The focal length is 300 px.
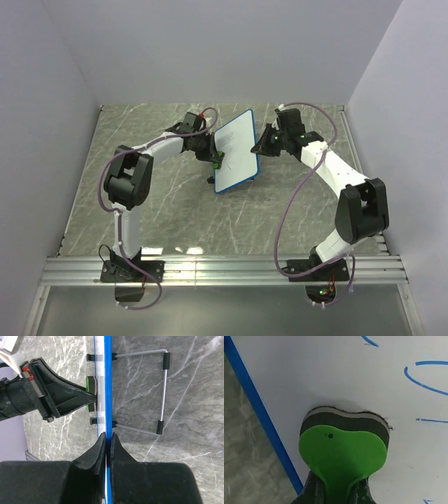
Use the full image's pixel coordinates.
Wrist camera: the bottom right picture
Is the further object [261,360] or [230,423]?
[230,423]

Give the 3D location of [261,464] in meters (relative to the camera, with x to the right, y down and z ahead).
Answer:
(-0.043, 0.026, 0.170)

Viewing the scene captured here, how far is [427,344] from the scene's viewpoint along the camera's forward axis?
116mm

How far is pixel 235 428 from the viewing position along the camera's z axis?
0.519 feet

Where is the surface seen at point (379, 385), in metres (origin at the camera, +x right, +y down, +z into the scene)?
(0.019, -0.014, 0.126)

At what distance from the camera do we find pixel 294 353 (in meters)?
0.126

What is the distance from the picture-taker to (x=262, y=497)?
0.176 m

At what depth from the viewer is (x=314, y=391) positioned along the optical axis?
0.132m

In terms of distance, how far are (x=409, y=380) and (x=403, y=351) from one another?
0.012m

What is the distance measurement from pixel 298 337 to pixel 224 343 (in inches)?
1.27

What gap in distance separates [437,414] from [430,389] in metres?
0.012

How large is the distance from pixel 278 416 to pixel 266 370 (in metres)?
0.023

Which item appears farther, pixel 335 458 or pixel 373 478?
pixel 373 478

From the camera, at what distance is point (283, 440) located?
0.150 metres

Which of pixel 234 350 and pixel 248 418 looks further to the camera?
pixel 248 418

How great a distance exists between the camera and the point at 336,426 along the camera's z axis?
11.5 cm

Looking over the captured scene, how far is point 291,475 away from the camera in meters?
0.163
